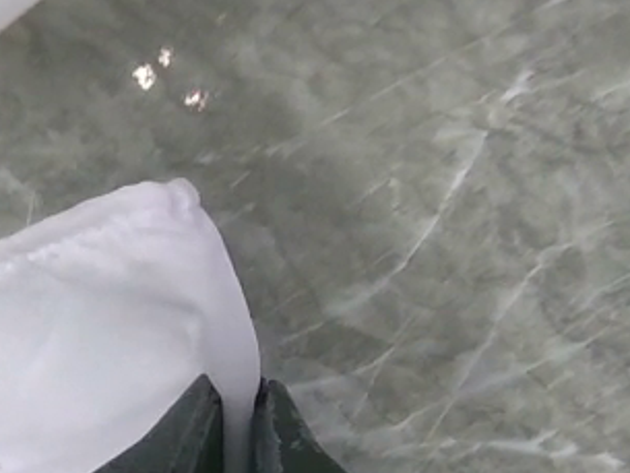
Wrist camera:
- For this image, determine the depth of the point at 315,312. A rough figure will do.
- 9 inches.
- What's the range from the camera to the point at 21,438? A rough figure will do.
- 8 inches.
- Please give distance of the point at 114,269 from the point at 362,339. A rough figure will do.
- 3 inches.
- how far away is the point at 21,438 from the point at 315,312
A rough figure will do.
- 3 inches.
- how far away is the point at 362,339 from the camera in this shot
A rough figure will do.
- 9 inches.
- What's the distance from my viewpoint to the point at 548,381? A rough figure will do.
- 9 inches.
